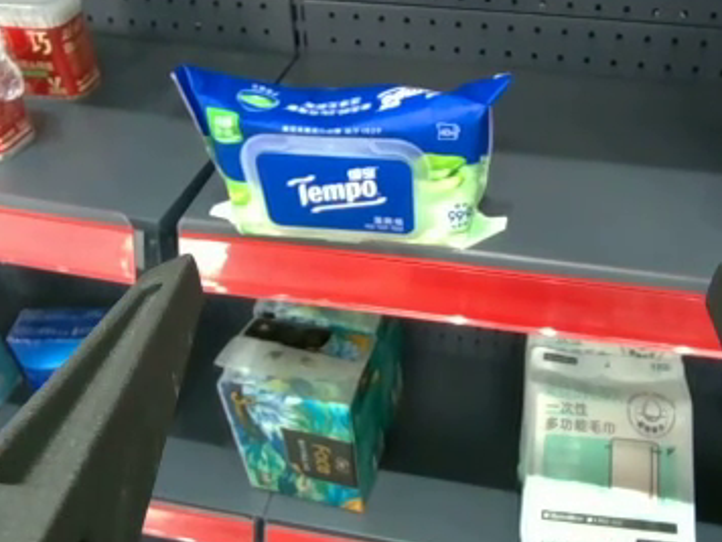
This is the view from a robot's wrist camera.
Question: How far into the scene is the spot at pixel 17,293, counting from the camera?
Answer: 85.1 centimetres

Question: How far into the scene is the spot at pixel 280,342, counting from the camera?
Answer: 64.1 centimetres

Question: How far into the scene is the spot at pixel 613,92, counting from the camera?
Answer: 58.9 centimetres

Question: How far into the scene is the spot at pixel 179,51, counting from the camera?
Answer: 68.1 centimetres

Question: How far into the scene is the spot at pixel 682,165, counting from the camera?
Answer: 49.8 centimetres

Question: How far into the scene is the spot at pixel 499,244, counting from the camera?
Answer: 42.9 centimetres

